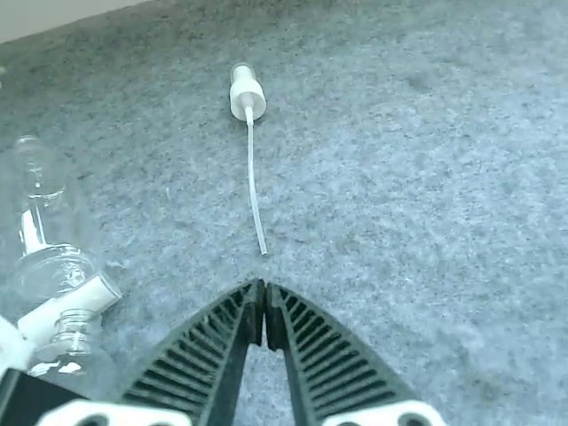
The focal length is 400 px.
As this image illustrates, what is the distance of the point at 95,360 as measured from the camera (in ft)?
0.607

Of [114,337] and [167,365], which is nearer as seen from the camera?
[167,365]

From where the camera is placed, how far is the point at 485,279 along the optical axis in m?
0.182

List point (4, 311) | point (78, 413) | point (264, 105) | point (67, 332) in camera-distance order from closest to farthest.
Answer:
point (78, 413)
point (67, 332)
point (4, 311)
point (264, 105)

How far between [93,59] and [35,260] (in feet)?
0.705

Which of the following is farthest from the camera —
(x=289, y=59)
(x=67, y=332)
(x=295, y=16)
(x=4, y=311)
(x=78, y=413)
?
(x=295, y=16)

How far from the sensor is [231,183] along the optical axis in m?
0.236

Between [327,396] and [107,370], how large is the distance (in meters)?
0.140

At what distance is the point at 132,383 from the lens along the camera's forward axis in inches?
3.22

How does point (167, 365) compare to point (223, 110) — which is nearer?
point (167, 365)

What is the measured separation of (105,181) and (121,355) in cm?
11.4

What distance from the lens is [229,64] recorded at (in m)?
0.302

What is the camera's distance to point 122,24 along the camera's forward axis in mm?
355

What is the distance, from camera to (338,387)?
84mm

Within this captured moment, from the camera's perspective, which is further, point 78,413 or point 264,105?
point 264,105

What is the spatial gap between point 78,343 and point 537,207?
22.7cm

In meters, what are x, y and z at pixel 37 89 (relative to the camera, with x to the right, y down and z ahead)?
(-0.204, -0.099, 0.318)

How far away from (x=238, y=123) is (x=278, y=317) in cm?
17.7

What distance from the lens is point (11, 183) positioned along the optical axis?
0.859 feet

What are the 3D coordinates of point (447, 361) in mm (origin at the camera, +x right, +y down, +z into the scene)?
(63, 61, 165)

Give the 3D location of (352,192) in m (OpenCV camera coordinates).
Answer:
(0.032, -0.012, 0.220)

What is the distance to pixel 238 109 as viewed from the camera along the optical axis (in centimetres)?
25.5

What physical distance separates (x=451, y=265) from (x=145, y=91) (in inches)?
9.54
